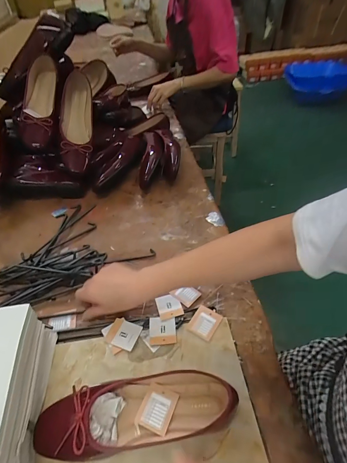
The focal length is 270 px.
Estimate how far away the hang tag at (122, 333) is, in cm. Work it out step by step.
Edge pixels: (102, 330), (134, 345)
Actual size across the view ≈ 5.9 cm
Size in the image = √((134 - 102)² + (345 - 330)²) = 35 px
Depth = focal length × actual size / size in the image = 270 × 5.9 / 35 = 45.5 cm
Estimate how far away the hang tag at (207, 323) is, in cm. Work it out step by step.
Edge pixels: (214, 310), (198, 336)
Actual size across the view ≈ 5.2 cm
Size in the image = √((214 - 198)² + (336 - 310)²) = 31 px
Depth = focal length × actual size / size in the image = 270 × 5.2 / 31 = 45.3 cm
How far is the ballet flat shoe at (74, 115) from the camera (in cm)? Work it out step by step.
Edge pixels: (76, 68), (75, 174)
Actual size across the view ≈ 26.4 cm
Size in the image = √((76 - 75)² + (174 - 68)²) = 106 px
Depth = focal length × actual size / size in the image = 270 × 26.4 / 106 = 67.2 cm
